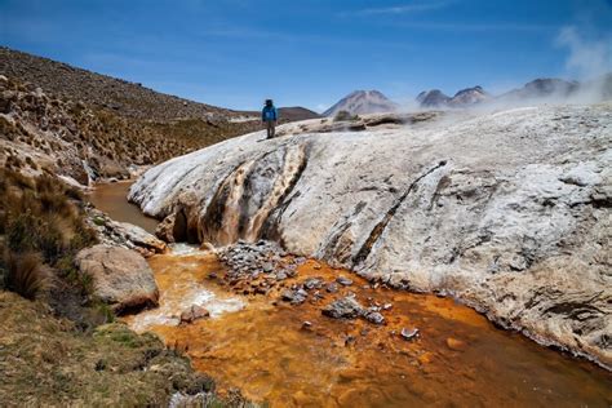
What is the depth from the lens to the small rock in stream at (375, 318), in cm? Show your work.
Opposite edges: (365, 315), (384, 320)
Real size across the view ≈ 41.0 cm
Size in pixels = √((384 - 365)² + (320 - 315)²) = 20 px
Focal length ≈ 380 px
Depth = focal length × real size / size in pixels = 380 × 41.0 / 20 = 779.0 cm
